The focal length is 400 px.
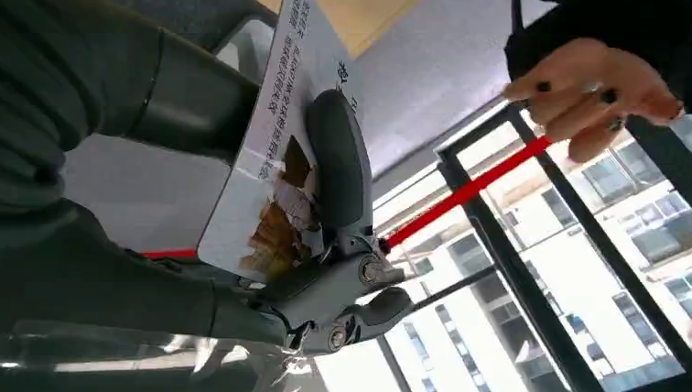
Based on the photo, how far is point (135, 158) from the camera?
1.782 m

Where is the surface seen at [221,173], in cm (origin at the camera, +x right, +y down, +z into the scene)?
(-70.6, -12.8, 224.3)

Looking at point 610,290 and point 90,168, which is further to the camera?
point 610,290

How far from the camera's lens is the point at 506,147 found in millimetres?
3291

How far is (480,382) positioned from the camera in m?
3.151

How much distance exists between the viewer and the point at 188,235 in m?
2.766

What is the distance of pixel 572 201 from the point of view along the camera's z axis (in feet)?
9.580

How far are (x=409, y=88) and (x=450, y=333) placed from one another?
2.079m

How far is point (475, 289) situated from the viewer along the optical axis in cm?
323.5

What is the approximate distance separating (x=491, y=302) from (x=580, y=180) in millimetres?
1144

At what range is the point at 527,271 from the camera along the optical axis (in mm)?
2992

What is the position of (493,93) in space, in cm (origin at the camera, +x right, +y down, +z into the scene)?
(111.4, -77.1, 299.6)

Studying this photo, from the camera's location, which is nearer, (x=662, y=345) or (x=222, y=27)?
(x=222, y=27)

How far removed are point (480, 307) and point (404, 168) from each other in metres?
1.298

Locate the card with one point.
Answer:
(275,139)

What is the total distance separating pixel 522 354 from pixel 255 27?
2.957 m

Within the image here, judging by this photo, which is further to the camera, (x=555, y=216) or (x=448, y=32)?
(x=555, y=216)

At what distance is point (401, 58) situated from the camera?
2.049 m
